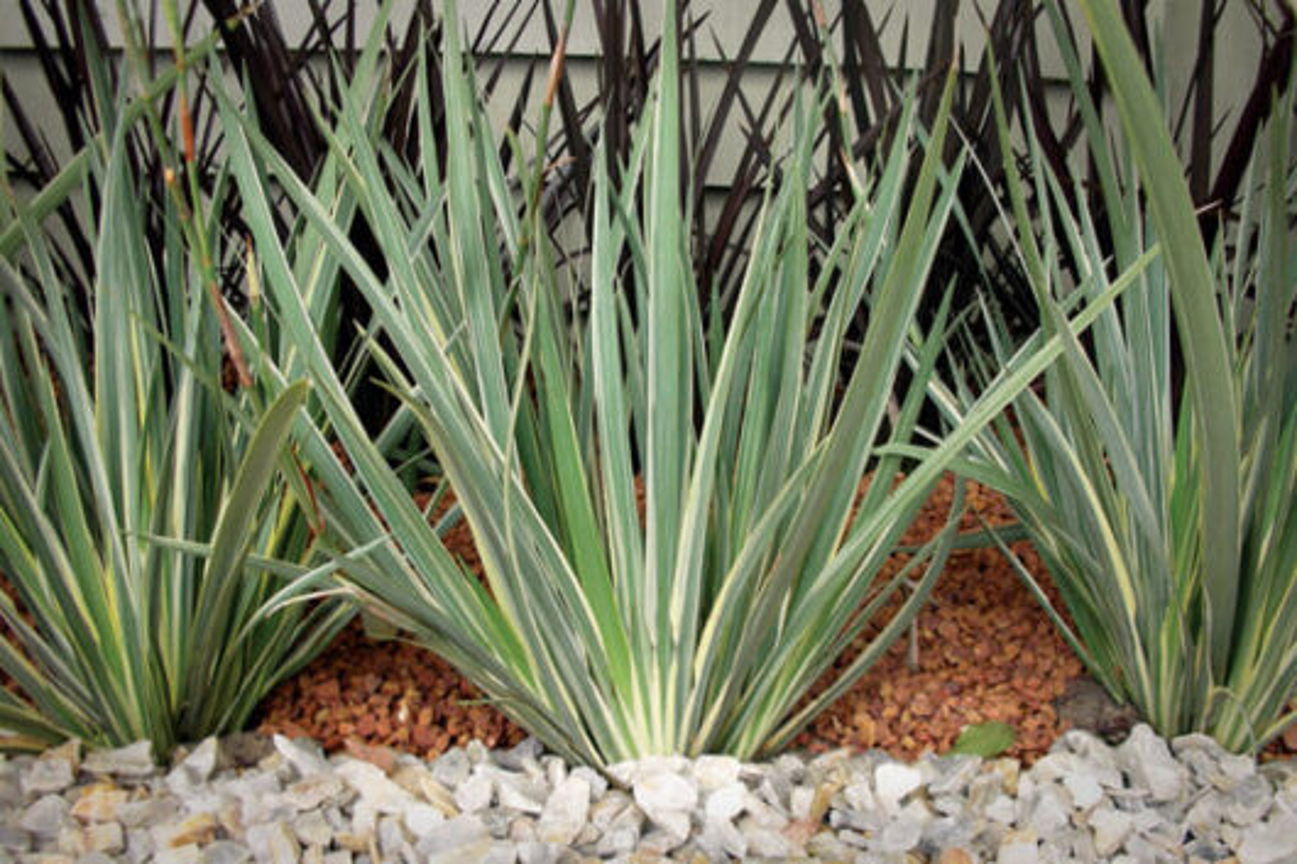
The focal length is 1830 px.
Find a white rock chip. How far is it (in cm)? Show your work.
Location: (1151, 764)
Edges: (1129, 737), (1178, 796)
Span in the image = √((1178 − 1129)² + (796 − 737)²) = 77 px
Real span ≈ 4.5 cm
Distance from the camera = focal length × real span ÷ span in the image = 1830 × 4.5 ÷ 77 = 106.9 cm
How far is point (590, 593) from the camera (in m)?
1.046
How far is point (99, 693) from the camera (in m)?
1.079
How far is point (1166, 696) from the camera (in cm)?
110.6
